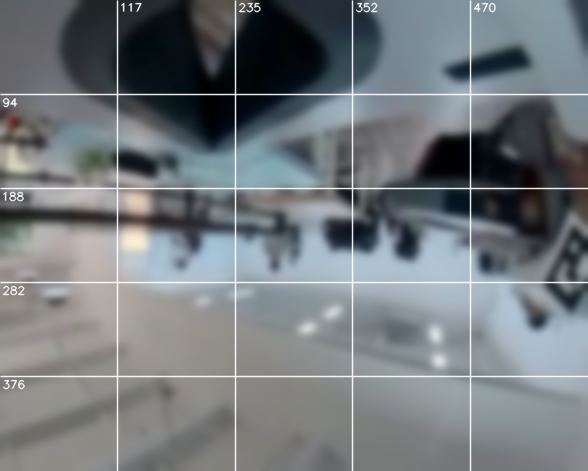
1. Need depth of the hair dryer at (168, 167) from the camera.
3.1 feet
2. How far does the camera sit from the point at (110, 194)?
16.8 feet
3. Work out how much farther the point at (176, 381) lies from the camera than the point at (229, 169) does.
8.2 feet
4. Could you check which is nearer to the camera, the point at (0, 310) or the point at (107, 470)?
The point at (107, 470)
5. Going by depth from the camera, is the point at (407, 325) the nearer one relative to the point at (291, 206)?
No
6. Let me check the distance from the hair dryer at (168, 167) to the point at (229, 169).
1.0 feet
